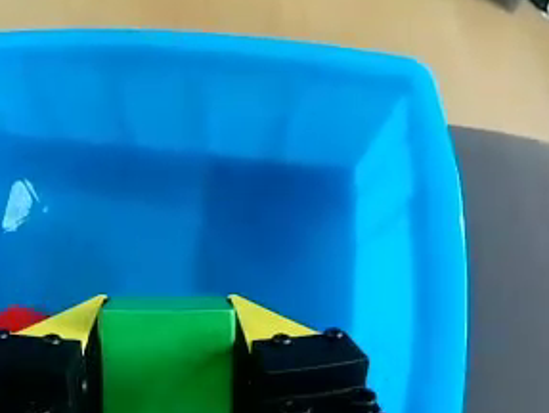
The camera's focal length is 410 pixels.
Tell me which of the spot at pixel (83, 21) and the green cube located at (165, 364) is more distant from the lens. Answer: The spot at pixel (83, 21)
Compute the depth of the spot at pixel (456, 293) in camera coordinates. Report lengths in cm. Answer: 10.7 cm
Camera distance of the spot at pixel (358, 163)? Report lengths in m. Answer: 0.184 m
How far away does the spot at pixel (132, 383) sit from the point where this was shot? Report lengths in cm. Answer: 8.6 cm
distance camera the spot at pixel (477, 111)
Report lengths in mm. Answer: 1158 mm
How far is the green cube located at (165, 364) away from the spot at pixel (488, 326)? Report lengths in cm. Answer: 16.1 cm
